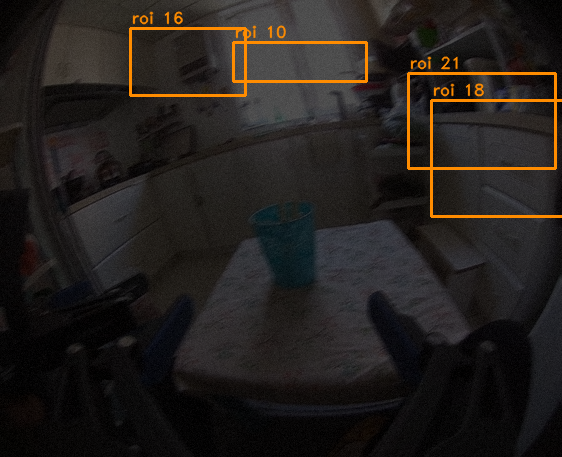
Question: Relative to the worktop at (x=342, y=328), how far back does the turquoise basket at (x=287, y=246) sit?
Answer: 79 mm

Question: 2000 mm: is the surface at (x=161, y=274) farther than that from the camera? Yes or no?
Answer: no

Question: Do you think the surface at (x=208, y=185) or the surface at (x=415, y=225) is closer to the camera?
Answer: the surface at (x=415, y=225)

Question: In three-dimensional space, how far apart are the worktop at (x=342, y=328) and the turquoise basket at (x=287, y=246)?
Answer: 179 mm

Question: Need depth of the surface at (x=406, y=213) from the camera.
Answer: 1083 mm

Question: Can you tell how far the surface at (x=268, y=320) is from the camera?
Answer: 379 mm

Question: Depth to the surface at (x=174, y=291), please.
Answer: 1284 mm

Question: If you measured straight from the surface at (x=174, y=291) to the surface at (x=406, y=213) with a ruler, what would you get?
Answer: 1519 mm

